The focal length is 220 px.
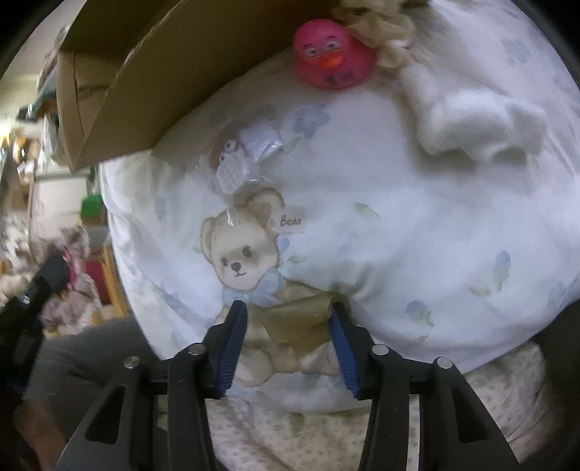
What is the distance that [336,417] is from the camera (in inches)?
6.18

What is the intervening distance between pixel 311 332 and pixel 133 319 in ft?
1.026

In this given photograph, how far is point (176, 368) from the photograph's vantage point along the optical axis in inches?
2.38

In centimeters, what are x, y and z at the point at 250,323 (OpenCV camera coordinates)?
(-2.4, 4.6, 13.7)

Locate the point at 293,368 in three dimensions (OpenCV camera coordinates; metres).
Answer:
(0.003, 0.074, 0.129)

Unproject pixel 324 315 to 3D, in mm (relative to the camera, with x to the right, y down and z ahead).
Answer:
(18, 32, 110)

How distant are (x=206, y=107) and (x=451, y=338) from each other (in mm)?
219

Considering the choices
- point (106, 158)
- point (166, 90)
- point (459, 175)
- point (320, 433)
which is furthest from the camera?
point (320, 433)

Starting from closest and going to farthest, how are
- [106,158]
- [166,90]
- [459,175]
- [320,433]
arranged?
[459,175] < [166,90] < [106,158] < [320,433]

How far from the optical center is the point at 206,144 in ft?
0.460

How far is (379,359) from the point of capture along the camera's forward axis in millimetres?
67

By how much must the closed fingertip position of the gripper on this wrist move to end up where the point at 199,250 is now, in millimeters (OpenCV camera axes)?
(-65, -37, 24)

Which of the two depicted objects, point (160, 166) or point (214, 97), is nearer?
point (214, 97)

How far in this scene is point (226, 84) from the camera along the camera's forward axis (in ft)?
0.420

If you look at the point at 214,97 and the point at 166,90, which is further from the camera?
the point at 214,97

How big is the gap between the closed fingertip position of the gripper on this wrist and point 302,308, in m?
0.016

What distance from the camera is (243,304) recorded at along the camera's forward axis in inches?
4.59

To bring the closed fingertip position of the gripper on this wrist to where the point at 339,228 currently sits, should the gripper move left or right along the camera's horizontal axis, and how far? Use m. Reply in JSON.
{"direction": "right", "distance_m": 0.023}

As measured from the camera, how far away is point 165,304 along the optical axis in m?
0.187

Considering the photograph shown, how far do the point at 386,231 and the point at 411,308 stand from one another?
39 millimetres

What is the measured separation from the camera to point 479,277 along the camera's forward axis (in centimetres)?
7.5

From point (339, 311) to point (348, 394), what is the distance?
67mm

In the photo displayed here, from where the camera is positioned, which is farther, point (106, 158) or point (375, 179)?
point (106, 158)

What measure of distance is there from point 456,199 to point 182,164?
0.598 feet

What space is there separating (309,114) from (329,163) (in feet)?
0.107

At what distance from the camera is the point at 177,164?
15.6 cm

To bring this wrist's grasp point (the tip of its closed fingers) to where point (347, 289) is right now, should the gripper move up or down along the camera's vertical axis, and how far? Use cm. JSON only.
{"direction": "up", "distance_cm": 1.8}
